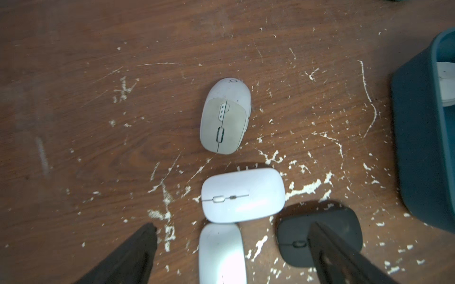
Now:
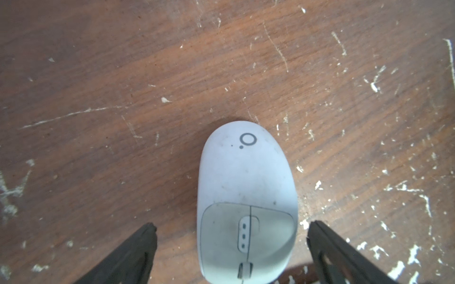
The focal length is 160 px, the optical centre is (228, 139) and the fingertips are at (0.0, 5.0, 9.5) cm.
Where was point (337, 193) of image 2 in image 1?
[281, 128]
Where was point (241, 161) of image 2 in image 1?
[227, 85]
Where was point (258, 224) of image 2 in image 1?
[228, 107]
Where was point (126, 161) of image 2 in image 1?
[176, 87]
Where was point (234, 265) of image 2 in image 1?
[215, 128]
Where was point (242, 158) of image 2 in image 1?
[228, 84]
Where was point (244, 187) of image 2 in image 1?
[226, 92]
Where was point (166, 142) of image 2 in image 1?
[196, 83]
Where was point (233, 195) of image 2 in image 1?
[221, 95]
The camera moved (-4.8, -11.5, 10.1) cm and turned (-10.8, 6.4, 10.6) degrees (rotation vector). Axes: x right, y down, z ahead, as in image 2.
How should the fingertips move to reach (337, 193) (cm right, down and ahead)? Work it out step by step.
Same point in image 1: (281, 128)
Lens distortion: small
With the camera's turn undone = (281, 128) rotated by (10.8, -6.4, -10.6) degrees = (258, 90)
Shift in y = 90 - 193 = -103 px
Pixels from centre = 90 - 139 = -49 px
Depth = (focal length * move down - pixels from centre * move ahead) / shift = (160 * (-11.5) - (-49) * 10.1) / (-103) = (-1840 - (-494.9)) / (-103) = -1345.1 / (-103) = 13.1 cm
Right of the camera: about 8.9 cm
Down from the camera: about 4.1 cm
Offset = (right, down, depth) - fingertips = (8.9, 4.1, 13.1) - (0.0, 5.0, 9.5) = (8.9, -0.9, 3.6) cm
Between the fingers? no
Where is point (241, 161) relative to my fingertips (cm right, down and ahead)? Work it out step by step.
Same point in image 1: (227, 85)
Lens distortion: small, but non-square pixels can throw off triangulation
Depth: about 9.5 cm
Right of the camera = (x - centre x) * depth / focal length = (241 - 228) * 9.5 / 160 = 0.8 cm
Down from the camera = (y - centre y) * depth / focal length = (161 - 139) * 9.5 / 160 = 1.3 cm
Offset = (right, down, depth) - fingertips = (0.8, 1.3, 9.5) - (0.0, 5.0, 9.5) = (0.8, -3.7, 0.0) cm
Between the fingers? no
